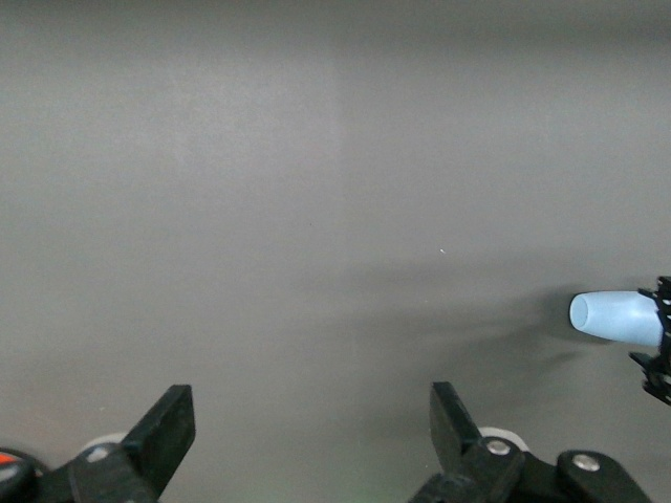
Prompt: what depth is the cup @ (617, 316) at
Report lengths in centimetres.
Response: approximately 55.1 cm

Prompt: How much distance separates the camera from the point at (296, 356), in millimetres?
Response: approximately 598 mm

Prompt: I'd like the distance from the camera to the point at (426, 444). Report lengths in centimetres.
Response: approximately 63.9 cm

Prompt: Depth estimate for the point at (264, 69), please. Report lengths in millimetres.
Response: approximately 522 mm

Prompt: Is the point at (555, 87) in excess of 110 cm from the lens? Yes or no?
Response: no

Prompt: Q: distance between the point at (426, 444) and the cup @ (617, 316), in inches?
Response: approximately 13.2 in

